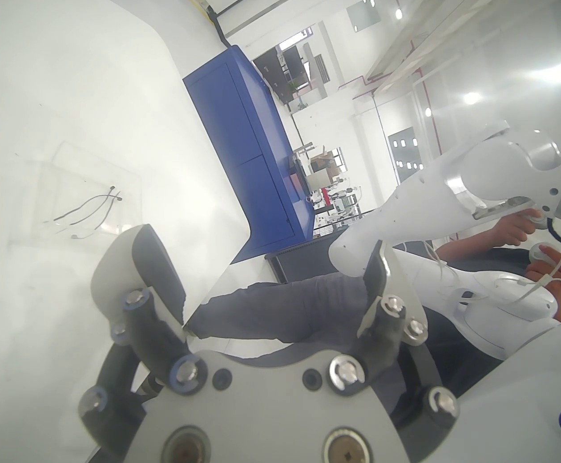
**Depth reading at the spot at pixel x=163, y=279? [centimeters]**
around 9 cm

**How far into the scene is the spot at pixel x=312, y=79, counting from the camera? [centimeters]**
around 412 cm

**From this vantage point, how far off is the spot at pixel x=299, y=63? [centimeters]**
around 374 cm

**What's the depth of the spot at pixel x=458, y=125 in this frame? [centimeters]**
around 370 cm

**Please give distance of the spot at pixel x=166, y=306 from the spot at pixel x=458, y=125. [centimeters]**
around 516 cm

